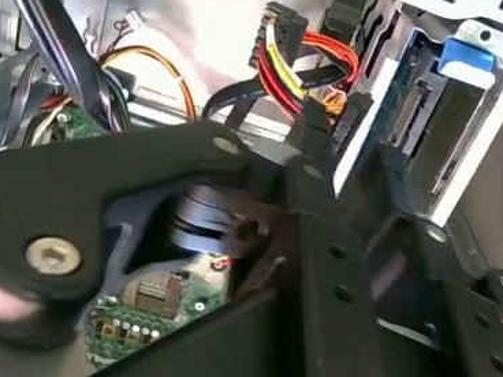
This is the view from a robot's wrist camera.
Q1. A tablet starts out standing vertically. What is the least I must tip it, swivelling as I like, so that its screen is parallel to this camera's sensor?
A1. 62 deg

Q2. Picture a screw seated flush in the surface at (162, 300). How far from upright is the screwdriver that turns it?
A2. 1 deg

